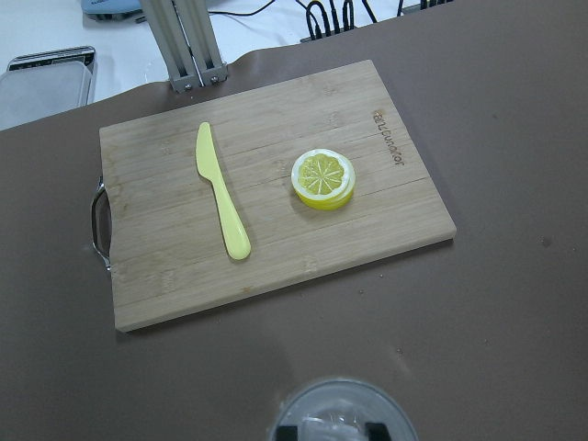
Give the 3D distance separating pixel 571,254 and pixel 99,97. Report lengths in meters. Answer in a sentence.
The distance separating pixel 571,254 and pixel 99,97 is roughly 0.673 metres.
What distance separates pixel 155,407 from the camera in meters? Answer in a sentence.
Pixel 155,407 sits 0.365 metres from the camera.
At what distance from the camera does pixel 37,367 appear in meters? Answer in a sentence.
The camera's distance to pixel 37,367 comes out to 0.388 metres.
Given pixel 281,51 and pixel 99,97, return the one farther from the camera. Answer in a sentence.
Between pixel 281,51 and pixel 99,97, the one lying at greater depth is pixel 99,97.
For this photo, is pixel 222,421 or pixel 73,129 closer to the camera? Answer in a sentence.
In the depth comparison of pixel 222,421 and pixel 73,129, the closer one is pixel 222,421.
